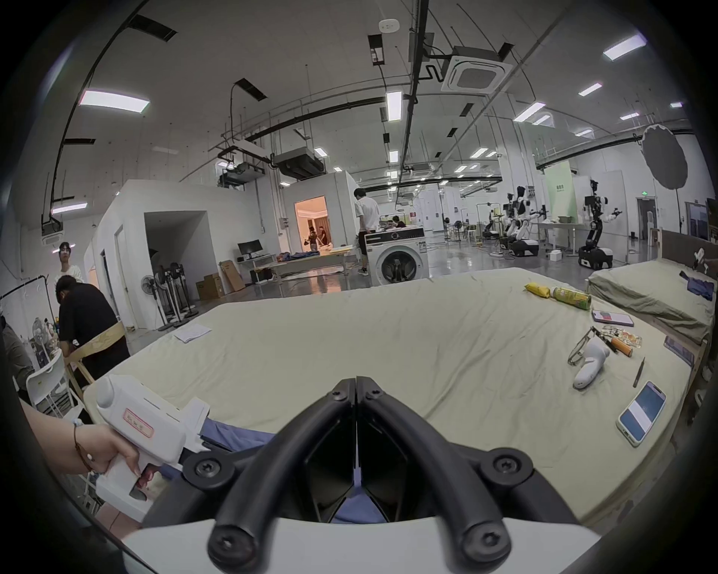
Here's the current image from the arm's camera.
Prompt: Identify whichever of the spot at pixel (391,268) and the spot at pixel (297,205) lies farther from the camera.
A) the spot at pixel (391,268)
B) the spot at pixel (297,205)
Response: B

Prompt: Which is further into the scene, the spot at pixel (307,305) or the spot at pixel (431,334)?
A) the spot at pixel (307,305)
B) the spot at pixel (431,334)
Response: A

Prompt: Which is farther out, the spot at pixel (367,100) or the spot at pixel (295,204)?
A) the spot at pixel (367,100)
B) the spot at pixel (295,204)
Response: B

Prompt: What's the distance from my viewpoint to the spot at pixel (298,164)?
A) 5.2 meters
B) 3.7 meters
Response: A

